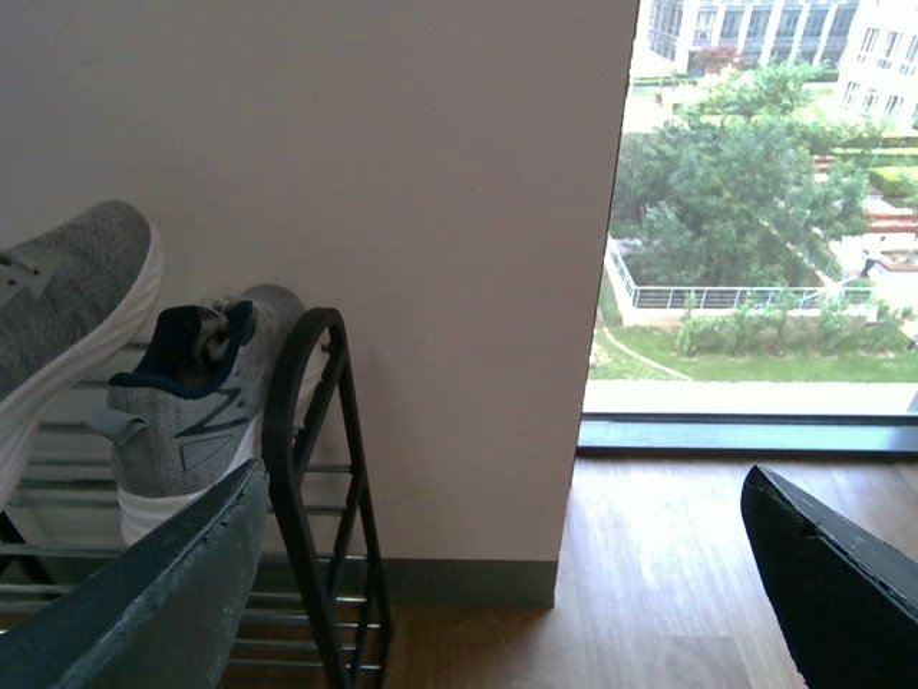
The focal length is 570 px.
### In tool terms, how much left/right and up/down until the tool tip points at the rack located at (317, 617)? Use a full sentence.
The gripper is lined up with the rack located at (317, 617) once it moves 0.123 m left and 0.347 m down.

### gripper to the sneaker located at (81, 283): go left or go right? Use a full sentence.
To center on the sneaker located at (81, 283), the arm must translate left.

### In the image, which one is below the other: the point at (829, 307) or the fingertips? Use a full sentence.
In the image, the fingertips are below the point at (829, 307).

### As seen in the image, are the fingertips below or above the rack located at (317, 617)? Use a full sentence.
In the image, the fingertips are above the rack located at (317, 617).

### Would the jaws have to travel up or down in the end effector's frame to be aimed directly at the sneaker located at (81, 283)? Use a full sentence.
To aim directly at the sneaker located at (81, 283), the end effector must shift, in its own frame, down.

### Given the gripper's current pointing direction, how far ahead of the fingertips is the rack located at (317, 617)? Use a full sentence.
The remaining forward travel before the fingers are even with the rack located at (317, 617) is 0.214 m.

